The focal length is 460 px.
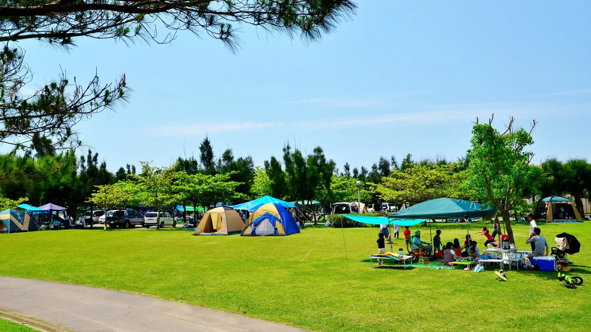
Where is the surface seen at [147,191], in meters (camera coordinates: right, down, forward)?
(-11.19, 1.95, 35.01)

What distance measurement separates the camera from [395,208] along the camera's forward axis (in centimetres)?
5597

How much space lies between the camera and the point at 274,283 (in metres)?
10.4

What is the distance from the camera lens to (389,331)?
652 cm

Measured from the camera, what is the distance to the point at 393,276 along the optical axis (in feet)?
36.4

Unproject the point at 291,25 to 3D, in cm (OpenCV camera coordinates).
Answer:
(-6, -214, 700)

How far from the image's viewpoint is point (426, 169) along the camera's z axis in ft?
119

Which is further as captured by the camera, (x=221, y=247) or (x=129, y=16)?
(x=221, y=247)

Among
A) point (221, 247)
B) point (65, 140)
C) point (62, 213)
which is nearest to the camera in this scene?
point (65, 140)

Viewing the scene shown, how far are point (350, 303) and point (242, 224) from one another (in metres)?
20.5

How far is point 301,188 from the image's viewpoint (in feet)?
120

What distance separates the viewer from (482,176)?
12.8m

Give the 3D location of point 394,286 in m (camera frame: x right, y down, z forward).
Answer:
(2.12, 2.58, 9.89)

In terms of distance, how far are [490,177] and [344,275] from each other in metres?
5.07

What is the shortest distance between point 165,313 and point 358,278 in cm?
476

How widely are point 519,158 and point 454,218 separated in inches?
97.3

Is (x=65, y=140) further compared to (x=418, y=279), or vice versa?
(x=418, y=279)

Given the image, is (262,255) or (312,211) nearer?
(262,255)

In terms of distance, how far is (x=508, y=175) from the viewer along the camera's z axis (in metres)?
12.6

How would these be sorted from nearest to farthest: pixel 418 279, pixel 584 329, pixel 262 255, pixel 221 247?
pixel 584 329
pixel 418 279
pixel 262 255
pixel 221 247

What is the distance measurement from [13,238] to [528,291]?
92.7 ft

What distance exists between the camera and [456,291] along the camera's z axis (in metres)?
9.15

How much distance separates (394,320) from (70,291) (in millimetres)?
6846
